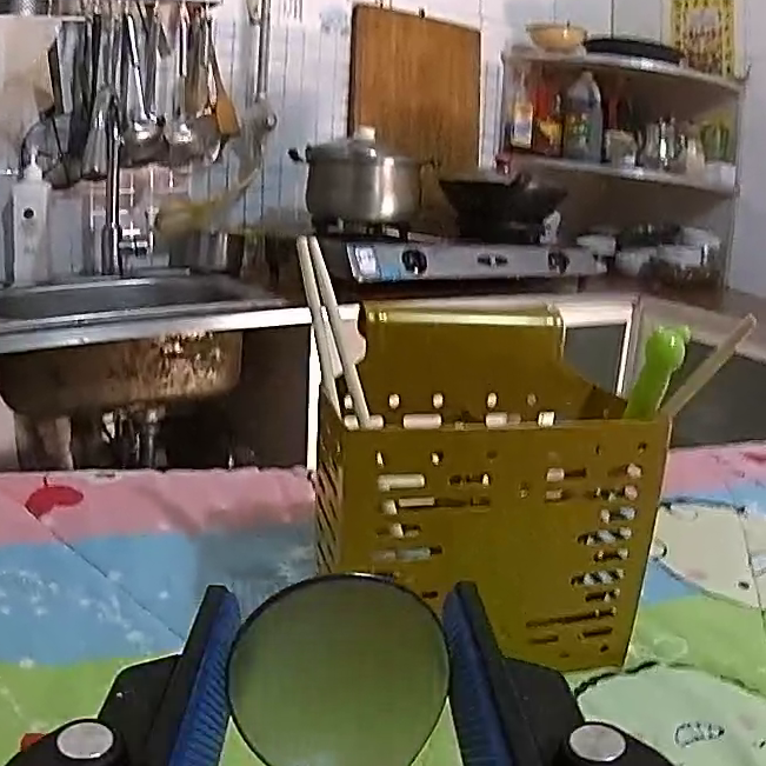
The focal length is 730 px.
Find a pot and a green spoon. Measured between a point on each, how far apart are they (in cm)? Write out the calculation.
Pot: at (362, 179), depth ≈ 138.5 cm
Green spoon: at (345, 715), depth ≈ 10.4 cm
Offset in the image plane ≈ 53.7 cm
Depth offset = 138.5 − 10.4 = 128.1 cm
Total distance = √(offset in the image plane² + depth offset²) = √(53.7² + 128.1²) = 138.9 cm
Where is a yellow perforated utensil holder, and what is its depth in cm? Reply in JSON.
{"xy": [492, 503], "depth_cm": 29.4}
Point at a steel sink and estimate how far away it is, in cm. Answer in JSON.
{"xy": [115, 314], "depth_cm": 105.7}
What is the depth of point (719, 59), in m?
1.816
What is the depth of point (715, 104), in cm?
183.7
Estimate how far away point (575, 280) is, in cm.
164.3
